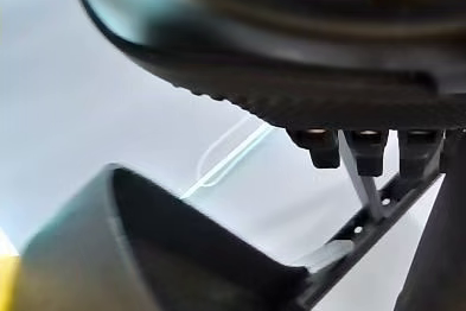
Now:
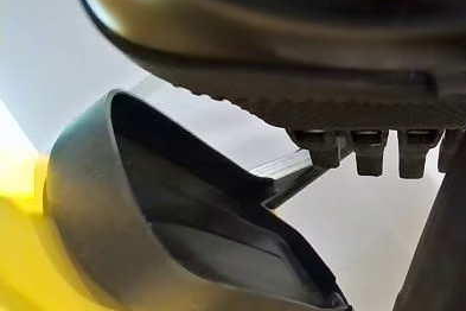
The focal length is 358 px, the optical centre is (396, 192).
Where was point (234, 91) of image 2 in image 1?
on the gripper
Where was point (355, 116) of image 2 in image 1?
on the gripper
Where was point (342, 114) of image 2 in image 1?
on the gripper
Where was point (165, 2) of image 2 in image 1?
on the gripper
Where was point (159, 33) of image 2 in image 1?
on the gripper
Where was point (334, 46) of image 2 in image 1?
on the gripper
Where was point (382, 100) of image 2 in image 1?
on the gripper
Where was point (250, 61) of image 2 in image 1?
on the gripper
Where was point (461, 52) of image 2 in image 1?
on the gripper
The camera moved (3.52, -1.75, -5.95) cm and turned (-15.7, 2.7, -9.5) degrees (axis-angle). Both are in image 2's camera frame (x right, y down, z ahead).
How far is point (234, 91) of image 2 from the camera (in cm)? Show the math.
Same point in image 1: it moves with the camera, so can't triangulate
Depth by eye ~ 6.2 cm
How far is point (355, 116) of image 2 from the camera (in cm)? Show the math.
Same point in image 1: it moves with the camera, so can't triangulate
Depth by eye ~ 8.0 cm
